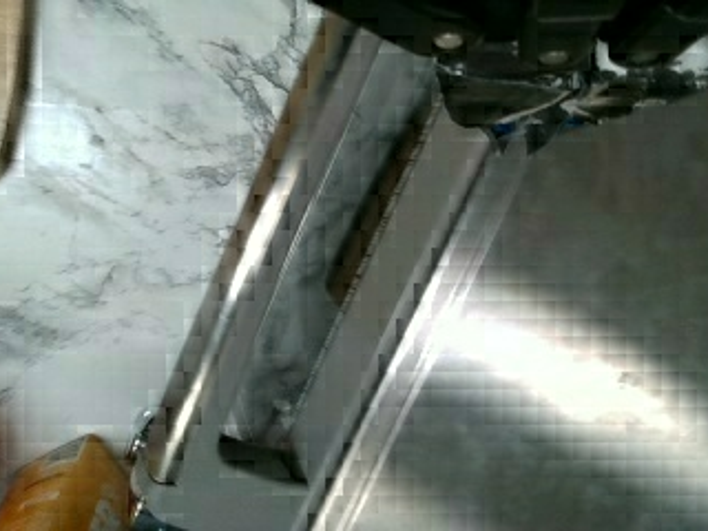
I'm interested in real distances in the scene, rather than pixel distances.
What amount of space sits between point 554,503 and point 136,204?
282 millimetres

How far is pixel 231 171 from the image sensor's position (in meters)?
0.407

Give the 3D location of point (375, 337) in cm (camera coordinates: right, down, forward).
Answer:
(0.7, 2.4, 22.6)

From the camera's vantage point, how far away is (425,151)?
217 mm

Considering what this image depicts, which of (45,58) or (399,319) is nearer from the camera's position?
(399,319)

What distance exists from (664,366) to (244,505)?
152 mm

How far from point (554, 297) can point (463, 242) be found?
0.128 feet

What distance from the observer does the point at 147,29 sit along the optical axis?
0.382 m

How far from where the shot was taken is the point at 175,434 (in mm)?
208

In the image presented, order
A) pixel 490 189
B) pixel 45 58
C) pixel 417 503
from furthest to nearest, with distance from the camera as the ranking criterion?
pixel 45 58, pixel 417 503, pixel 490 189

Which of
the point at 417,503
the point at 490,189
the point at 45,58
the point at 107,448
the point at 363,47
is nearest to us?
the point at 363,47

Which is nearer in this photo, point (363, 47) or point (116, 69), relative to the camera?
point (363, 47)

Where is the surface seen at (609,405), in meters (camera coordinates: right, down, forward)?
(0.091, 0.050, 0.238)

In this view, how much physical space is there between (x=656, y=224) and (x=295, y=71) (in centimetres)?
24.1

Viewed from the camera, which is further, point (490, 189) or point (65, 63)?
point (65, 63)

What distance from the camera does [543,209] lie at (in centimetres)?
21.7

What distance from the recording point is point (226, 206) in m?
0.411

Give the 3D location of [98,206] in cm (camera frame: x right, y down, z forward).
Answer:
(-14.6, -3.4, 40.2)

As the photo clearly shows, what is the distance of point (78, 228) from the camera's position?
15.86 inches

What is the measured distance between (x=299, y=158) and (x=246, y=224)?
25mm

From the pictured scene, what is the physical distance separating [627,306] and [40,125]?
32.0 cm

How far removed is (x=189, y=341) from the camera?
0.702ft

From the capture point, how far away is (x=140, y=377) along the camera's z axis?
432 millimetres
